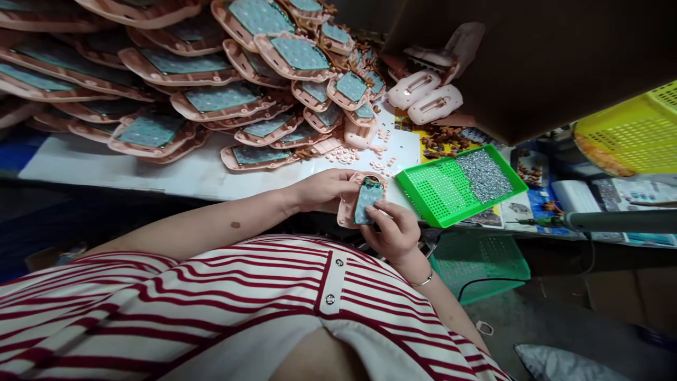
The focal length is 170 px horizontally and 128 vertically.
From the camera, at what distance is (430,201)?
32.0 centimetres

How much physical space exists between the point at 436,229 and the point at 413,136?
318 millimetres

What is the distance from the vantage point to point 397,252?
0.225 m

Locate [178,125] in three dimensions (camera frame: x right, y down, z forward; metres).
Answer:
(-0.235, -0.123, 0.245)

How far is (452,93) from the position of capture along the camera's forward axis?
1.124 feet

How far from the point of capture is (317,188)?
21.4 centimetres

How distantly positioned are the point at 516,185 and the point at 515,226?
0.114 meters

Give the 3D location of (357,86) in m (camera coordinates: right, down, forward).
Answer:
(0.024, -0.222, 0.275)

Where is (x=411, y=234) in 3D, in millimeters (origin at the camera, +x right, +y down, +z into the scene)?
(88, 74, 219)

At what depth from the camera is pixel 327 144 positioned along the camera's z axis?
0.312 m

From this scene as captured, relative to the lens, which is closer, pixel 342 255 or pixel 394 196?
pixel 342 255

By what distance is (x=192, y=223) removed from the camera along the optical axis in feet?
0.638

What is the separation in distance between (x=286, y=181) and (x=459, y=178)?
344 millimetres

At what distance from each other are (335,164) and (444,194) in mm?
226

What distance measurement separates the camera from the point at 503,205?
0.373 meters

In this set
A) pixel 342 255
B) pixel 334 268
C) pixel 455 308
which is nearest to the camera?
pixel 334 268

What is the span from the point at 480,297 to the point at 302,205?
0.706 m

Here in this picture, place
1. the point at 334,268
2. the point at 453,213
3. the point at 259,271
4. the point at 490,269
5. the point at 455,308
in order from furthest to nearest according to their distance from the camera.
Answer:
1. the point at 490,269
2. the point at 453,213
3. the point at 455,308
4. the point at 334,268
5. the point at 259,271

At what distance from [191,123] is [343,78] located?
24.8 cm

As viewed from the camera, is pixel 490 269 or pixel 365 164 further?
pixel 490 269

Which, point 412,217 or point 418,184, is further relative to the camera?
point 418,184

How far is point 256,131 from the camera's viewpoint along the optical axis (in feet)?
0.811

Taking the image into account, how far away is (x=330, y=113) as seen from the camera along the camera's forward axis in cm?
28.8
